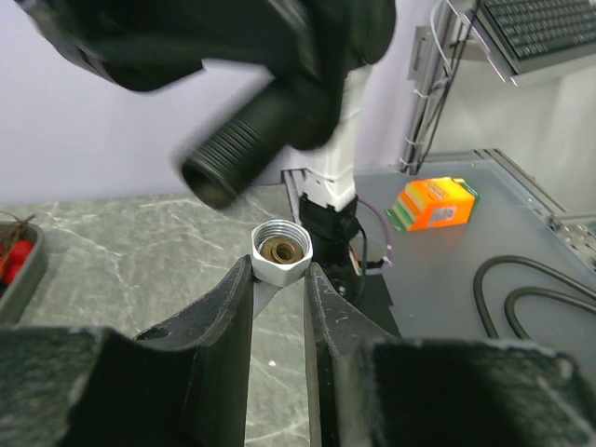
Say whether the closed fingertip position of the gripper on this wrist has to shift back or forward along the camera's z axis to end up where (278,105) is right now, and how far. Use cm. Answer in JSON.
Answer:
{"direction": "back", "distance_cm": 5.5}

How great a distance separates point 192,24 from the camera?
10.1 centimetres

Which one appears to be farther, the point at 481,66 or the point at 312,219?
the point at 481,66

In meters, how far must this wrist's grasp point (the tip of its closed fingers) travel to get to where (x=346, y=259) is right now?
0.481

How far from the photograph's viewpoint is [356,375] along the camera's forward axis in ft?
0.104

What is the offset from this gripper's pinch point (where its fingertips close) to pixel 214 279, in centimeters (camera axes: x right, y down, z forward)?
(-13.1, 7.3, 46.0)

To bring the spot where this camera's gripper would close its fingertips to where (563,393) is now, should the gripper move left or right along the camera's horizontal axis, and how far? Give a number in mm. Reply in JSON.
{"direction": "right", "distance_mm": 30}

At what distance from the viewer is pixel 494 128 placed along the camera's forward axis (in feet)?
3.104

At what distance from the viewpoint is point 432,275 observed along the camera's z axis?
0.622 meters

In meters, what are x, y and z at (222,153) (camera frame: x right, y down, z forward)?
(-0.017, -0.017, 0.085)

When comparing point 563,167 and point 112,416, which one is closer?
point 112,416

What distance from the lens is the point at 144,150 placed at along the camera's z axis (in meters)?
0.768

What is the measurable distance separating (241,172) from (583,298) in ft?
2.323

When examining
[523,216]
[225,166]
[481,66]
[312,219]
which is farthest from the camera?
[481,66]

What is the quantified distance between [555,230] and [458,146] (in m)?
0.337

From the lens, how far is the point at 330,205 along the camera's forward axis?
0.519m

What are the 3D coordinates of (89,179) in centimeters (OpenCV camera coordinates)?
(-45.2, -10.2, 79.1)

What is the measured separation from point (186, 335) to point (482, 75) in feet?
3.192

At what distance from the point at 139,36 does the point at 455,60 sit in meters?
0.747

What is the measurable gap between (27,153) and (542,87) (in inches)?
46.70

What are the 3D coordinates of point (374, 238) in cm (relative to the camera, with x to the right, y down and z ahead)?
(14.7, 2.5, 68.7)

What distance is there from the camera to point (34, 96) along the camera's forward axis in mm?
666

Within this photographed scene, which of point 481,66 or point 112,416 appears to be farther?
point 481,66

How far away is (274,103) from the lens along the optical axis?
93 millimetres

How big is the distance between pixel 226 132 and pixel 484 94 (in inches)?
38.19

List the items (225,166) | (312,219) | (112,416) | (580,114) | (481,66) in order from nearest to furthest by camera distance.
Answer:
(112,416) → (225,166) → (312,219) → (481,66) → (580,114)

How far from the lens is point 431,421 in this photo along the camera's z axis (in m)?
0.029
